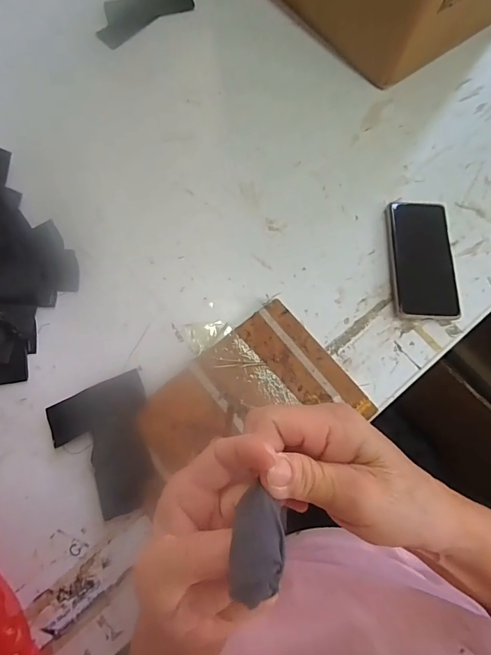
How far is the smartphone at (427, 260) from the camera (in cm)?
50.9
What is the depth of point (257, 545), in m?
0.168
